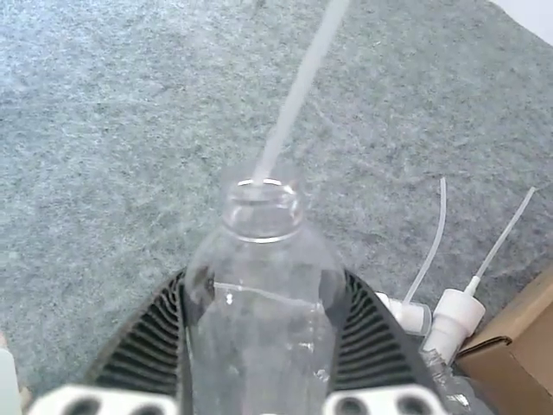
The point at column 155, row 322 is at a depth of 10 centimeters.
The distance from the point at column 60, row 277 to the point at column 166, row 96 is 16 centimeters.
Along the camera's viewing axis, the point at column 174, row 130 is 31 centimeters out.
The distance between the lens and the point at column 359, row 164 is 31 centimeters.
